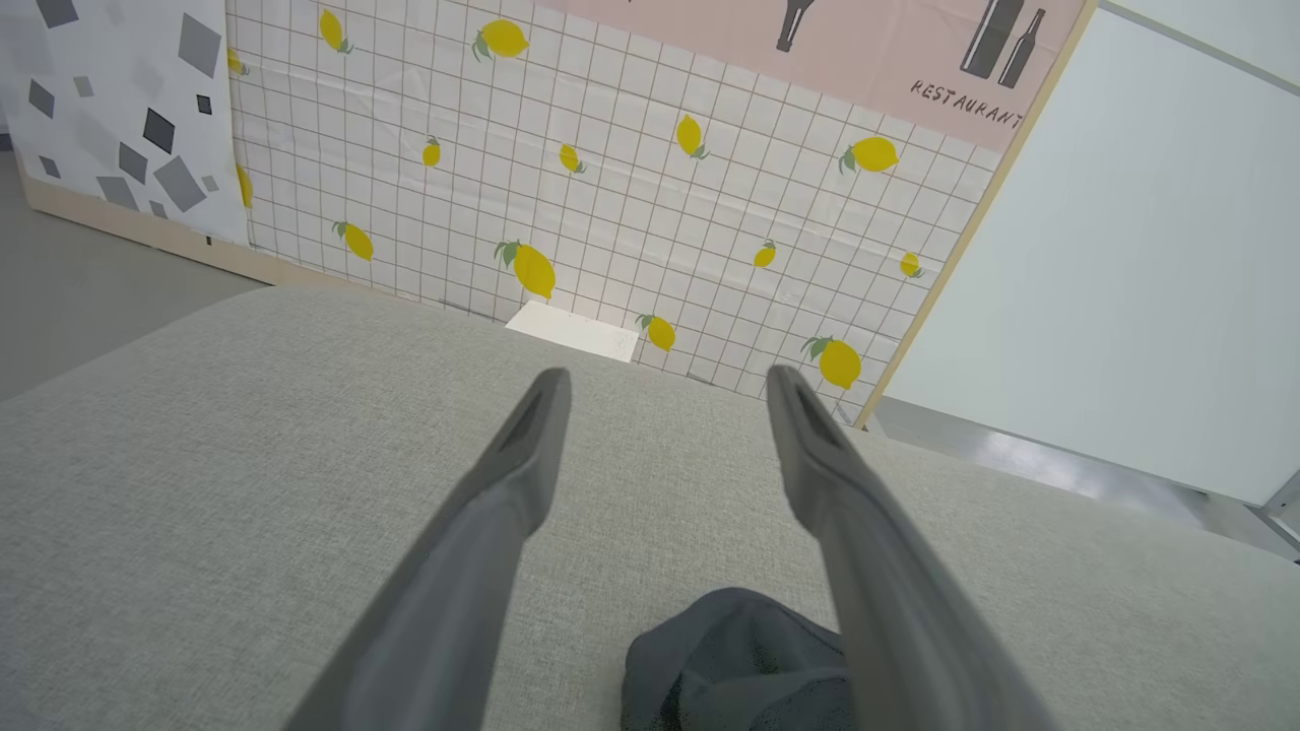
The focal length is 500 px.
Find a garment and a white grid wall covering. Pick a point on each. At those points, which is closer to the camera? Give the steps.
Garment: at (737, 668), depth ~ 20.9 cm
White grid wall covering: at (652, 224), depth ~ 81.2 cm
Depths: 20.9 < 81.2
Closer: garment
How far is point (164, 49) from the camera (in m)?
0.77
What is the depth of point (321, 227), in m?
0.90
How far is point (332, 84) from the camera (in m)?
0.77
